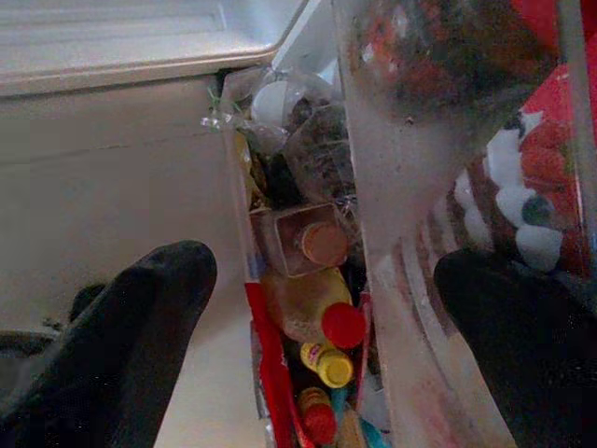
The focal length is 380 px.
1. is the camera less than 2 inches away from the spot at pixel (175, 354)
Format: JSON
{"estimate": false}
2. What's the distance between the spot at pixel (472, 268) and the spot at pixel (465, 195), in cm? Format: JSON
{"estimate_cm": 2.7}
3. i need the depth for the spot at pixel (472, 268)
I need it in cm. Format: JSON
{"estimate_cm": 8.3}
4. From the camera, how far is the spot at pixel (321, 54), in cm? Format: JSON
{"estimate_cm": 40.5}
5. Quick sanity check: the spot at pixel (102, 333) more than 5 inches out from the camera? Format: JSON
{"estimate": false}
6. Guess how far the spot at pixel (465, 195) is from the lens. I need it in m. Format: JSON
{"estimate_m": 0.103}
